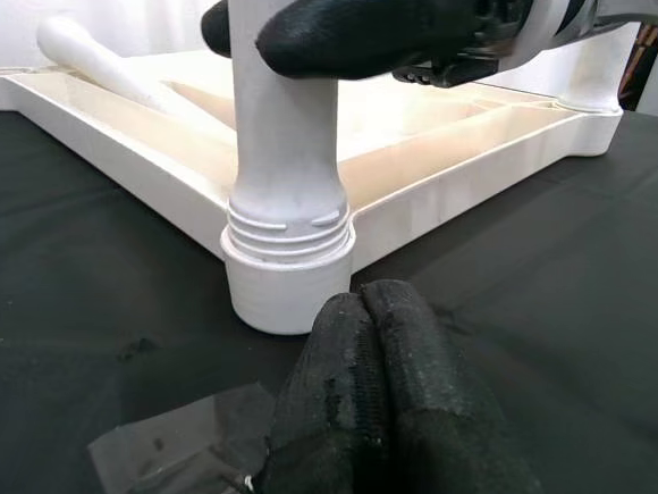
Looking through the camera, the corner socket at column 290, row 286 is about 18.6 centimeters away.
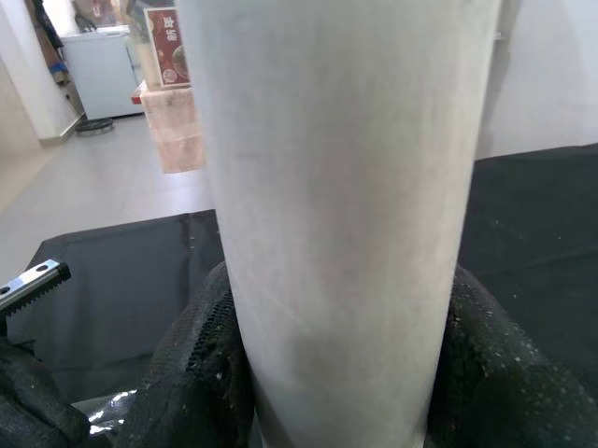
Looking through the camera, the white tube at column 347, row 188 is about 5.1 centimeters away.
